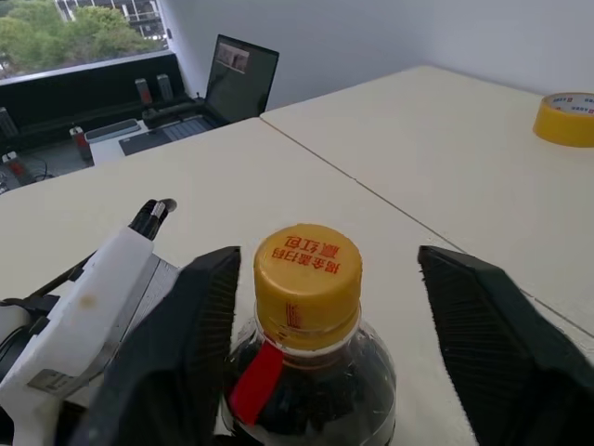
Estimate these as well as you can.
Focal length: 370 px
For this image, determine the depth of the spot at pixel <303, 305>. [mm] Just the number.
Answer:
85
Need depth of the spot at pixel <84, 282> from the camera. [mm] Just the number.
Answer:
101
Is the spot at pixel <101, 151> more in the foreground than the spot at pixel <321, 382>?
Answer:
No.
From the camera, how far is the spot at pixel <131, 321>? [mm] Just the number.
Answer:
106
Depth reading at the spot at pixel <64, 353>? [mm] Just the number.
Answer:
92
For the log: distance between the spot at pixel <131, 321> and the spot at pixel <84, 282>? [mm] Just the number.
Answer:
17
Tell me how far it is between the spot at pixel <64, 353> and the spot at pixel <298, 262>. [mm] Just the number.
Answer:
63
